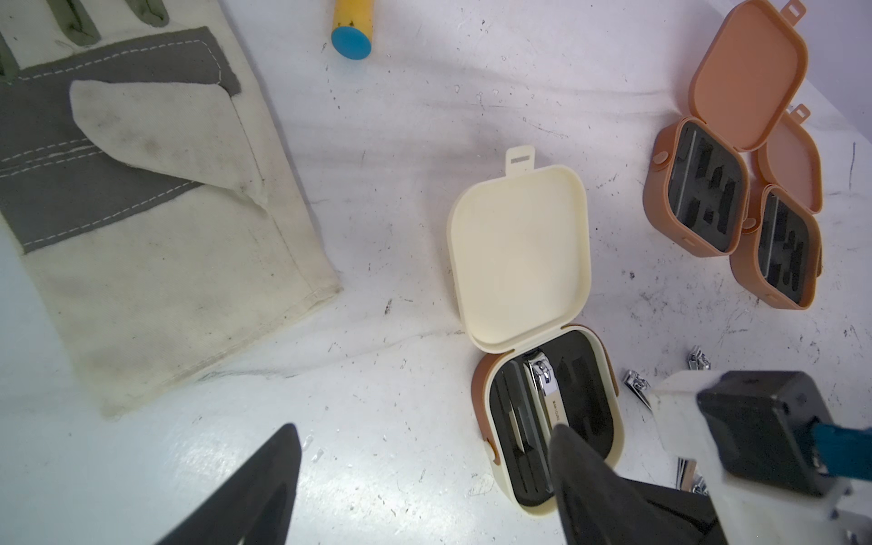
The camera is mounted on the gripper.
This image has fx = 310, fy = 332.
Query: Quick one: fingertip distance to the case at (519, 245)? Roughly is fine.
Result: 15 centimeters
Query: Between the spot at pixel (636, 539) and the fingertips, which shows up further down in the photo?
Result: the spot at pixel (636, 539)
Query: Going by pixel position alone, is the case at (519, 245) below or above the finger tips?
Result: above
